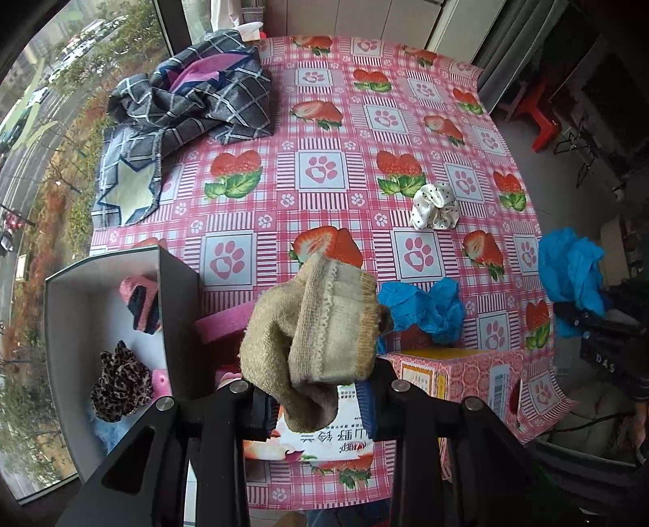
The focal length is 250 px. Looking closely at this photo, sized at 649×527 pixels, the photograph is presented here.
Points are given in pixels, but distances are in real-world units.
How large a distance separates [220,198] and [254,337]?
0.279 metres

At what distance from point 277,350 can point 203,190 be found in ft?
0.999

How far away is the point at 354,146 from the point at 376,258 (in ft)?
0.581

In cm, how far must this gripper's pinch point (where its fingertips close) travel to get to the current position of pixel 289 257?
17.6

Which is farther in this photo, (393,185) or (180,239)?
(393,185)

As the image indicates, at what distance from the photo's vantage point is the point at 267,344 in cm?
7.7

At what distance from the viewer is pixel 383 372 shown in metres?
0.086

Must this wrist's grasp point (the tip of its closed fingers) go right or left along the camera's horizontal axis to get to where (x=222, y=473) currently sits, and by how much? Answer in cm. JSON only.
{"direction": "left", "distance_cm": 2.2}

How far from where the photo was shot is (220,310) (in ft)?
0.902

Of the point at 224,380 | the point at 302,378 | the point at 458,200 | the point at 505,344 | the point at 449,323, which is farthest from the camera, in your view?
the point at 458,200

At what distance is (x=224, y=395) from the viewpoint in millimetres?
71

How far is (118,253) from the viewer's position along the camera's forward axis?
0.603ft

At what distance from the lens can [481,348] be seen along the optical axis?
286 mm

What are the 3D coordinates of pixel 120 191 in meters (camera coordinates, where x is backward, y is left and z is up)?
(-0.272, 0.300, 0.129)

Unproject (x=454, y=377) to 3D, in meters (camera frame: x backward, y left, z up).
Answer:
(-0.133, -0.086, -0.064)

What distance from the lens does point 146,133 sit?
0.870 feet

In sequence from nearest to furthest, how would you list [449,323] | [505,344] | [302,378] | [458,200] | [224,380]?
[302,378], [224,380], [449,323], [505,344], [458,200]

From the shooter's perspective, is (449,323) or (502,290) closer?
(449,323)

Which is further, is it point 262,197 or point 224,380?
point 262,197

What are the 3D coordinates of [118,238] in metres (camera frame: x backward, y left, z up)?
(-0.280, 0.297, 0.057)

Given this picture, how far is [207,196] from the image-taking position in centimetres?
30.3

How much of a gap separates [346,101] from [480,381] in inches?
17.78

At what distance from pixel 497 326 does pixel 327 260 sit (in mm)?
342

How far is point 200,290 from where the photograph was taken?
0.909 feet

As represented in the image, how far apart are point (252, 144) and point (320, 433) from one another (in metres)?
0.379

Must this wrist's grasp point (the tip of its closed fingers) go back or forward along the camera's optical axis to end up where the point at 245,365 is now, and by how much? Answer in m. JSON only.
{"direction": "back", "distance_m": 0.051}

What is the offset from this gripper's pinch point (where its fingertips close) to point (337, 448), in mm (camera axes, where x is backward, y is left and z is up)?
(-60, -18, -124)
